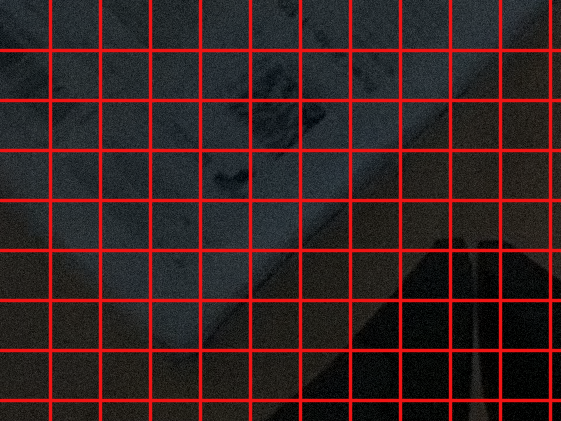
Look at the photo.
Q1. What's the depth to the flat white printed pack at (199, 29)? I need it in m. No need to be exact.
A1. 0.14 m

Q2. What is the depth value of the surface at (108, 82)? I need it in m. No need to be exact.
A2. 0.13 m

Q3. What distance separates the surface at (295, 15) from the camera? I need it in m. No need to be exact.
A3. 0.14 m

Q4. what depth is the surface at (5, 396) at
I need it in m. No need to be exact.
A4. 0.13 m

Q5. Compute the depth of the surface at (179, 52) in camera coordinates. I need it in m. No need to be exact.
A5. 0.14 m

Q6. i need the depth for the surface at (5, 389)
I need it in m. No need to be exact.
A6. 0.13 m

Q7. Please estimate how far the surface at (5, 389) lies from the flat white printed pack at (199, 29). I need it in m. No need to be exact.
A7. 0.07 m

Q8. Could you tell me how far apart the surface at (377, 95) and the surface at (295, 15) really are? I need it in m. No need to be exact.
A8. 0.02 m

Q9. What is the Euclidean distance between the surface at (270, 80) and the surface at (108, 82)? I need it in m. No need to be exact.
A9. 0.03 m

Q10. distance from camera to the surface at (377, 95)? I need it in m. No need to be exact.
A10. 0.14 m

